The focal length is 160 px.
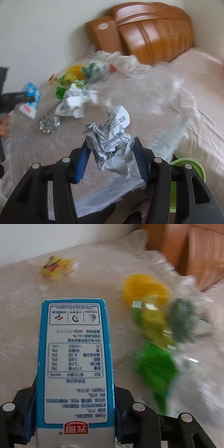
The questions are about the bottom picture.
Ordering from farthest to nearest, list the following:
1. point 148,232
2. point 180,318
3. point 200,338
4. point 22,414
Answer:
point 148,232, point 200,338, point 180,318, point 22,414

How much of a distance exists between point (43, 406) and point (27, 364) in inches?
5.51

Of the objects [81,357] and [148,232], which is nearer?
[81,357]

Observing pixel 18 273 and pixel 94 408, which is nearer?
pixel 94 408

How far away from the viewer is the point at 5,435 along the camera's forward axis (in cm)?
4.8

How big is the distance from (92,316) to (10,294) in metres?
0.219

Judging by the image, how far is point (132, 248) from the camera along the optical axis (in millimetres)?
405

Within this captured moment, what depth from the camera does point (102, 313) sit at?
103mm

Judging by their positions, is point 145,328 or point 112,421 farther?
point 145,328

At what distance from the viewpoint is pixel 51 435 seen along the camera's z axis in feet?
0.223

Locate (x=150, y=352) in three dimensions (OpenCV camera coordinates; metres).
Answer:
(0.045, 0.018, 0.186)

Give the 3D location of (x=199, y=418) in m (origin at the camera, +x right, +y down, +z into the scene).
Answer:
(0.113, 0.096, 0.163)

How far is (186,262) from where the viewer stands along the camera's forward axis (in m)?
0.485

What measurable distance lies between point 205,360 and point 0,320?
1.196ft

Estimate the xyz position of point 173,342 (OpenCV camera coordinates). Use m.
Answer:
(0.097, 0.009, 0.246)

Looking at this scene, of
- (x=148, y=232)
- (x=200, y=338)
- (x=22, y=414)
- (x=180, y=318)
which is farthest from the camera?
(x=148, y=232)

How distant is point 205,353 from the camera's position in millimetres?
285

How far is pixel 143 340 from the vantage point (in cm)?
25.7

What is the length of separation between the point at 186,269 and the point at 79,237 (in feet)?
1.219

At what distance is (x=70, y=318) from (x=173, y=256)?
487 millimetres

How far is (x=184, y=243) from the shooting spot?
0.441 meters

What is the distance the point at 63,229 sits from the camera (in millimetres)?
311
